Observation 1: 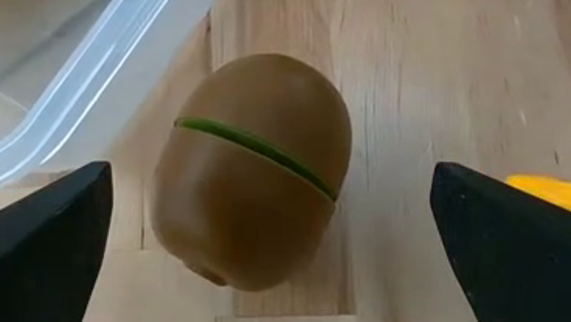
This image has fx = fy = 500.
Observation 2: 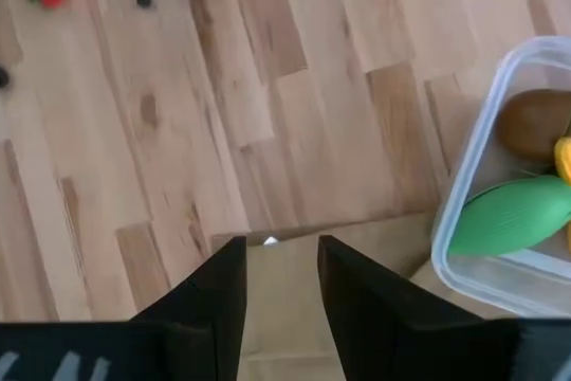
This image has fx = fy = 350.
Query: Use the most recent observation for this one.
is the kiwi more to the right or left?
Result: Right.
